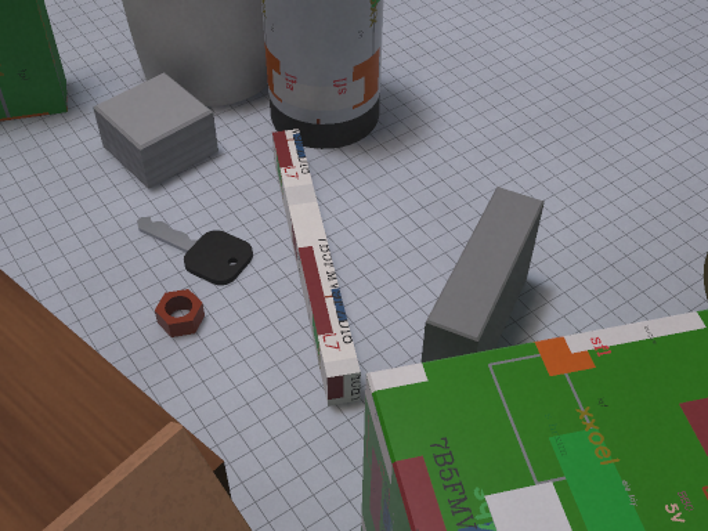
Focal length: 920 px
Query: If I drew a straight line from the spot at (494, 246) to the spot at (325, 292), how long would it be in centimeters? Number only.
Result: 6.6
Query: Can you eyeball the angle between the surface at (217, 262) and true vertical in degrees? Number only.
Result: 90
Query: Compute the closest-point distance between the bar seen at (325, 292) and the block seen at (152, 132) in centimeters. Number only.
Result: 2.7
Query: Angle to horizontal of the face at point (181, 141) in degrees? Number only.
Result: 90
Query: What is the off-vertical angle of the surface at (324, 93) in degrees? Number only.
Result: 0
